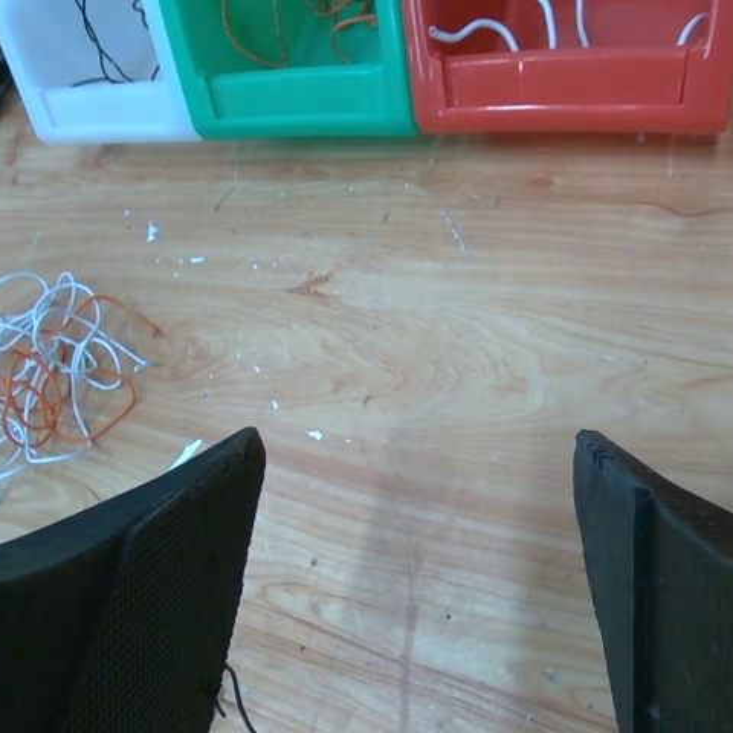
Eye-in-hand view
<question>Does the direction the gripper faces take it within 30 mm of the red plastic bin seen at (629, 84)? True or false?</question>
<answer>False</answer>
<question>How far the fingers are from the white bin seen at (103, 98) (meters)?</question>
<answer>roughly 0.300 m</answer>
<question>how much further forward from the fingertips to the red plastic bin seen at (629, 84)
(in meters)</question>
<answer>Roughly 0.143 m.</answer>
